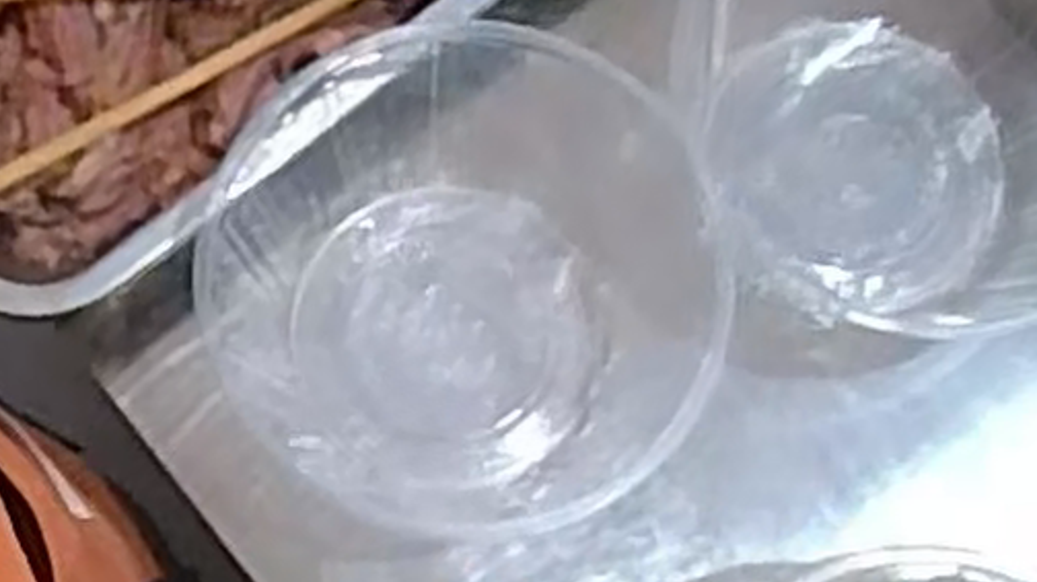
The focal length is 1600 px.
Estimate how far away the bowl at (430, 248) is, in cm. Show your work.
Endpoints: (190, 279), (730, 279)
True span ≈ 17.8 cm
Span in pixels = 730 - 190 = 540 px
Distance from the camera = focal length * true span / span in pixels = 1600 * 17.8 / 540 = 52.7 cm
